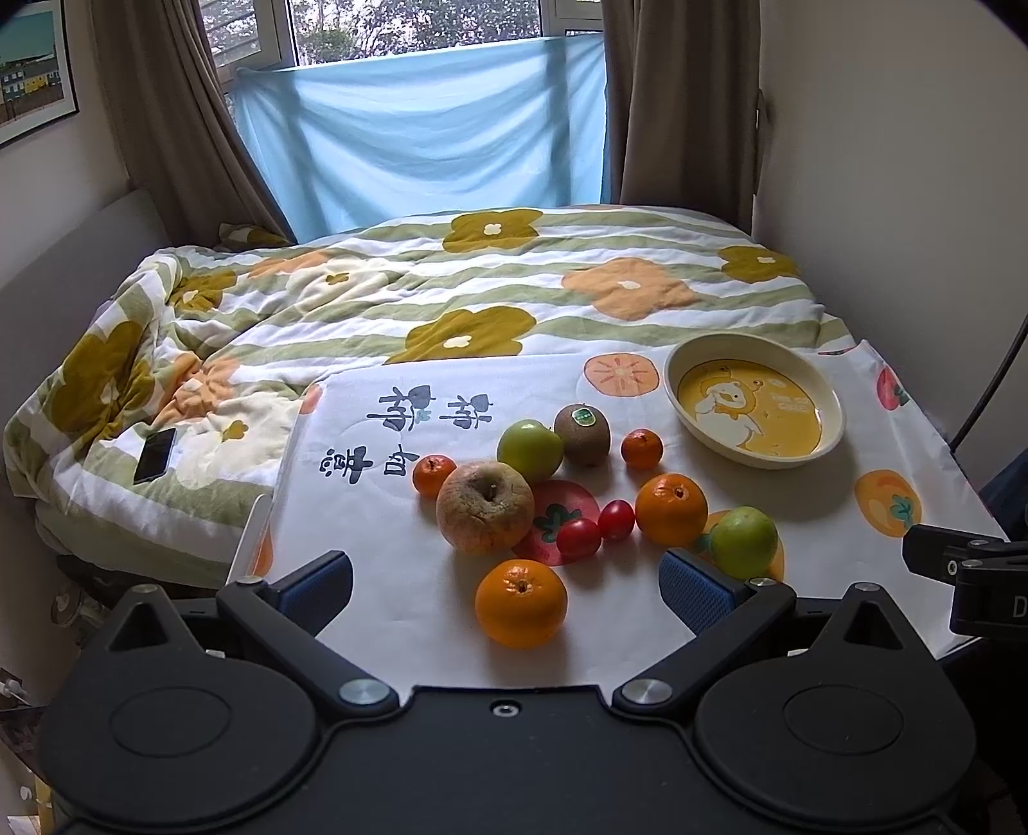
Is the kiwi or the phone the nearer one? kiwi
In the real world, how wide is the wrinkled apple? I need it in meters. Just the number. 0.070
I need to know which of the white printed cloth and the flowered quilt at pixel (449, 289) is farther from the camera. flowered quilt
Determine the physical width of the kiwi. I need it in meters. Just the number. 0.043
